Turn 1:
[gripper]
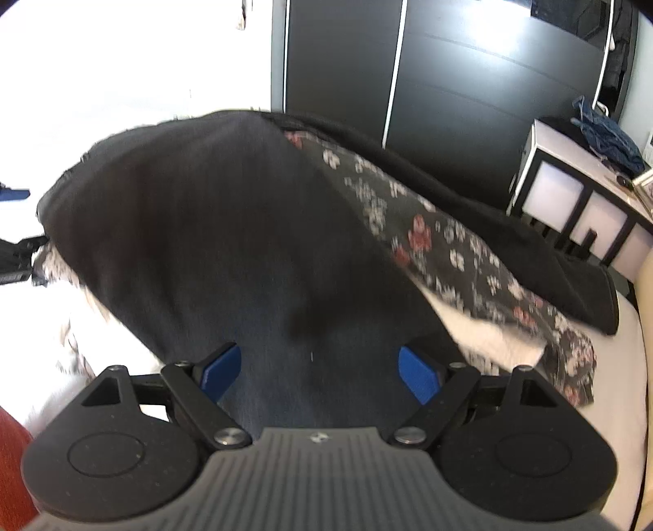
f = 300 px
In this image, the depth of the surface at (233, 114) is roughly 0.281m.
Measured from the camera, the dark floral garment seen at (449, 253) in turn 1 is 0.268m away.
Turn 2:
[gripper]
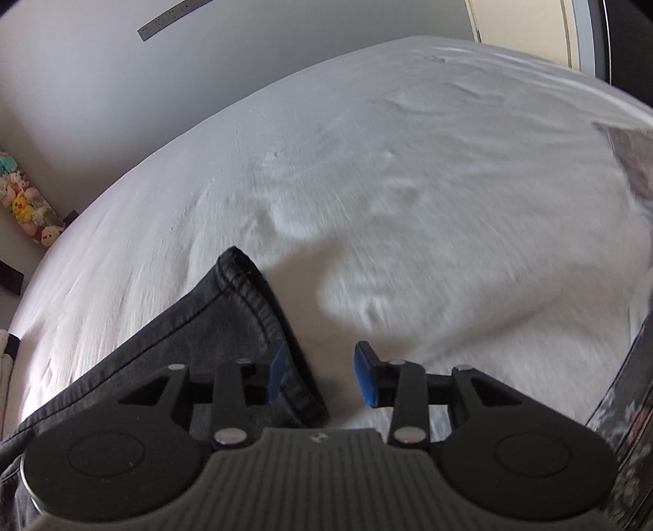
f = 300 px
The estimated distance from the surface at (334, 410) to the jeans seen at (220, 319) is 0.122m.
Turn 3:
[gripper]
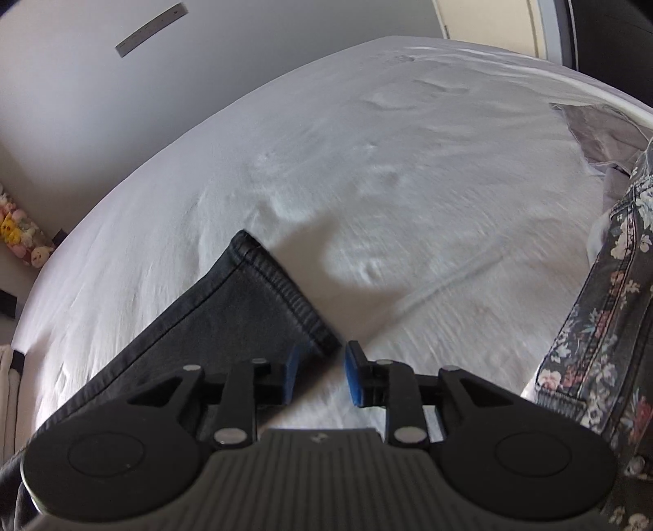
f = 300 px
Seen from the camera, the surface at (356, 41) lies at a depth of 1.431m.
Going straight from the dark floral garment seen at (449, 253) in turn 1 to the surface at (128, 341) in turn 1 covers 0.287m.
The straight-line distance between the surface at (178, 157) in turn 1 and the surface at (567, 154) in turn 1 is 0.750m.
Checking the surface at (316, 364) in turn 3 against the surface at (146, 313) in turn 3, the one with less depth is the surface at (316, 364) in turn 3.
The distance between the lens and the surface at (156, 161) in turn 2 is 0.743m.
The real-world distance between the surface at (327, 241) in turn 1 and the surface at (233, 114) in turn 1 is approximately 0.190m.
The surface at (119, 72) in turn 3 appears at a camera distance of 1.119m.
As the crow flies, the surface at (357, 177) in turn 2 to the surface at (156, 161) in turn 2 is 0.697m.
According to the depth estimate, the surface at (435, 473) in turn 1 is 0.045m from the camera.
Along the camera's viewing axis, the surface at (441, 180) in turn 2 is 0.276m out.
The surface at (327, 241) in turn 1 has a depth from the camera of 0.209m.
